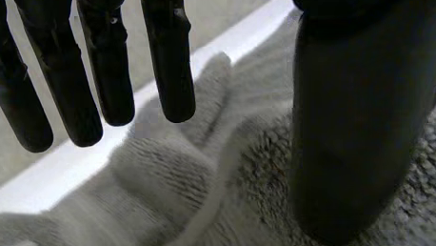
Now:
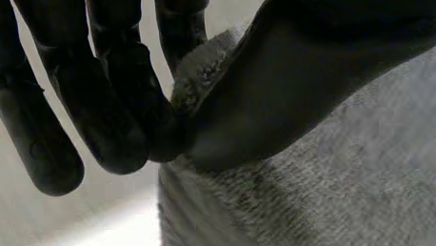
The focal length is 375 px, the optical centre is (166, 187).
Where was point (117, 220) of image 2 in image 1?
out of view
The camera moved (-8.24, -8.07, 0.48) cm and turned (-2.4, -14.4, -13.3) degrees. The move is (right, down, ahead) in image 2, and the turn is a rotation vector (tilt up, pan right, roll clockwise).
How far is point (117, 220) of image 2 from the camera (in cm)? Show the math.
Match in image 1: out of view, so can't triangulate
Depth by eye ≈ 56.6 cm
